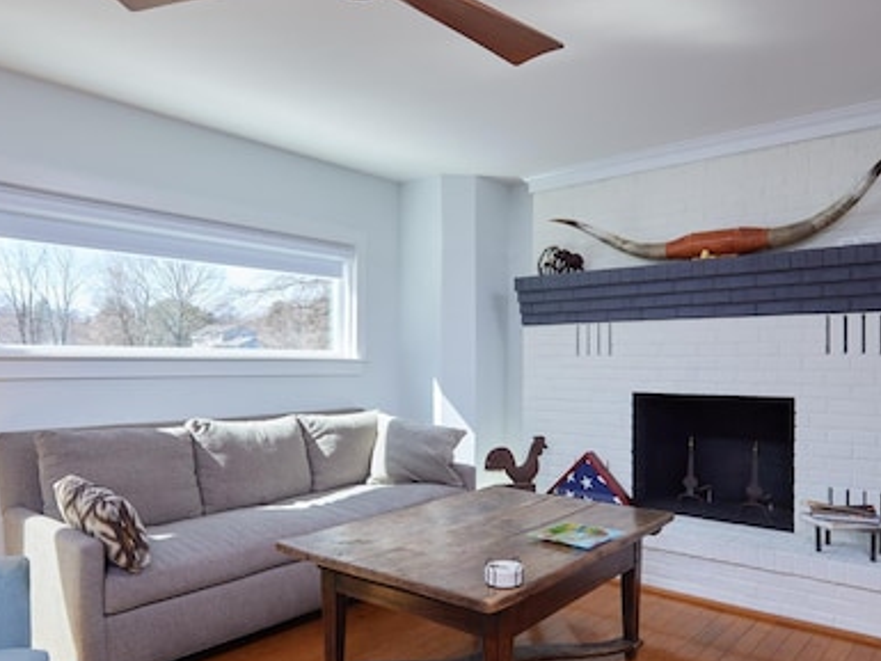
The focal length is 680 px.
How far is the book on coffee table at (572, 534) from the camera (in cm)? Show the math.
Edges: (539, 530), (615, 540)
Physical size ≈ 27.7 cm
Apparent size = √((615 - 539)² + (540 - 530)²) = 77 px
Depth = focal length · physical size / apparent size = 680 · 27.7 / 77 = 244.6 cm
